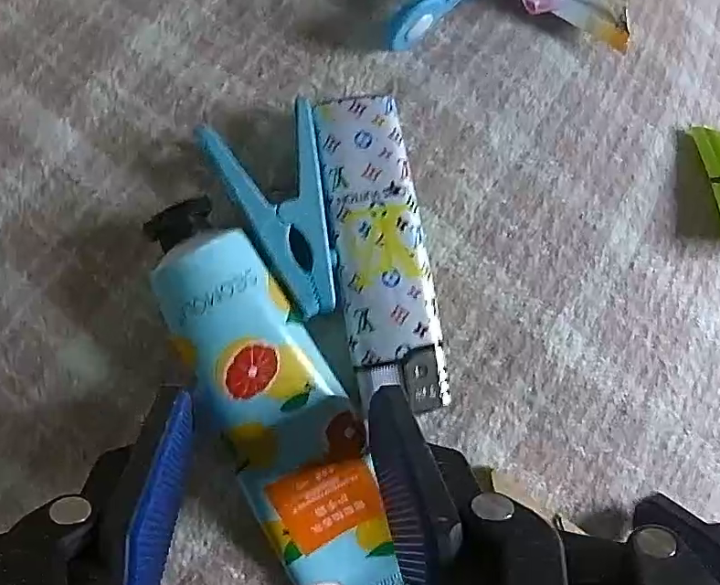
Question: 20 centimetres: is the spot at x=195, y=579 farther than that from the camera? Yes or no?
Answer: No.

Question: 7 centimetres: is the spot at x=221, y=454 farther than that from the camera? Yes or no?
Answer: Yes.

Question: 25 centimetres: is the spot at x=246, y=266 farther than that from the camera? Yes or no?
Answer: No.

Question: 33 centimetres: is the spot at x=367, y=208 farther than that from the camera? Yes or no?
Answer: No.

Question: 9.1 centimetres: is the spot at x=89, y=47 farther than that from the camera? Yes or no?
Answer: Yes.

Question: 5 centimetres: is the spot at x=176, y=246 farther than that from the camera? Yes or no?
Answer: Yes.

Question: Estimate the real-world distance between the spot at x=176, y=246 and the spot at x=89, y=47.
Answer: 7.2 centimetres.

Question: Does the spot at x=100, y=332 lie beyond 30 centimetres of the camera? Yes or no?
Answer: No.

